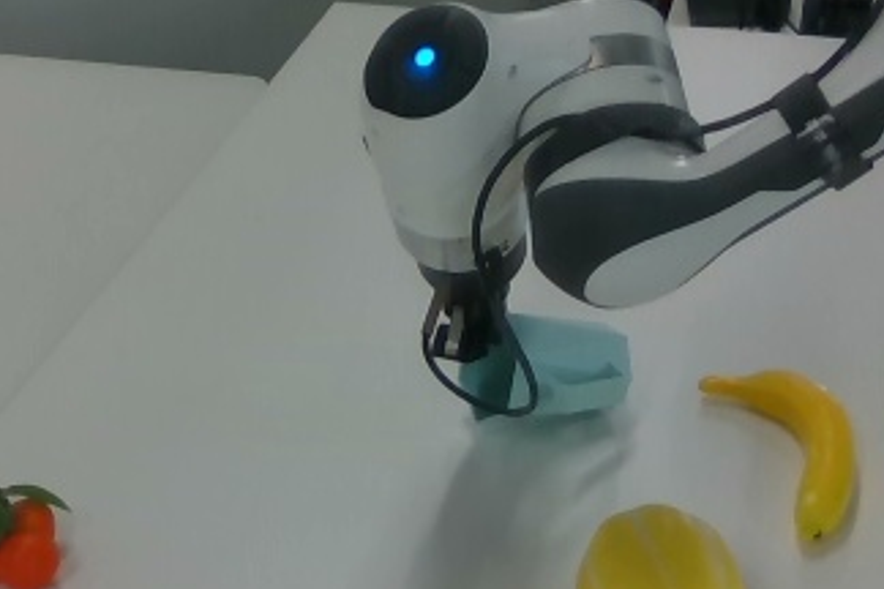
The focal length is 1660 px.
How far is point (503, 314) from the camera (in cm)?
120.9
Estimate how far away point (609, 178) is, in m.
0.873
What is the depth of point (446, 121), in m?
0.884
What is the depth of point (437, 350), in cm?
112.1
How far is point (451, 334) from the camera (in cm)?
111.6
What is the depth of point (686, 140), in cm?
89.0
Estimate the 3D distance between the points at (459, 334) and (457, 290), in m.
0.045
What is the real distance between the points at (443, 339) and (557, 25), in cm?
27.3
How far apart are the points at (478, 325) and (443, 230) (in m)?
0.190
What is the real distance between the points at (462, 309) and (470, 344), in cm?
2.7
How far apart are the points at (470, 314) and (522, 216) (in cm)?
10.3
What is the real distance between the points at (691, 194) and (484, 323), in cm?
31.1
